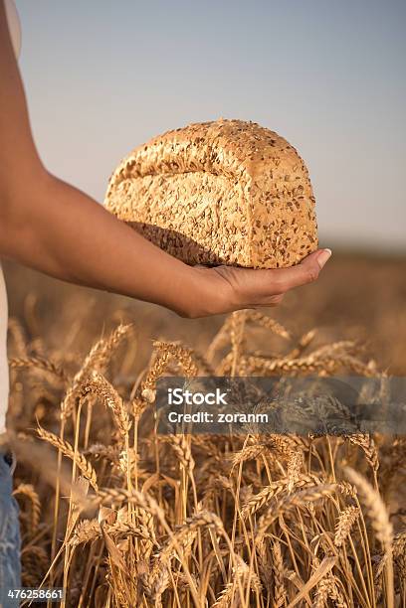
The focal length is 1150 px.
Given the surface at column 34, row 190 and the multigrain bread loaf at column 218, row 196, return the one farther from the camera.
[a] the surface at column 34, row 190
[b] the multigrain bread loaf at column 218, row 196
[b]
What is the distance between the camera and the surface at column 17, row 168?
[a] 3145mm
[b] 1275mm
[c] 2003mm
[d] 812mm
[d]
Judging from the image, how far is the multigrain bread loaf at column 218, row 196 from the surface at column 292, row 423?
[a] 247mm
[b] 352mm
[a]
Relative to the camera, is the surface at column 305, row 385 nearer than the surface at column 292, row 423?
[a] Yes
[b] No
[b]
How far is the surface at column 17, row 168 to the surface at column 34, row 190?
[a] 41mm
[b] 22mm
[b]
